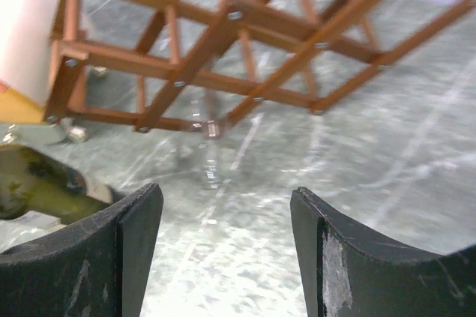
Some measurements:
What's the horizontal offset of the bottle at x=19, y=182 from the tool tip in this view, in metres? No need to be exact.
Left: 0.20 metres
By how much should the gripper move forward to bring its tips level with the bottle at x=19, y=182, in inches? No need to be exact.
Roughly 3 inches
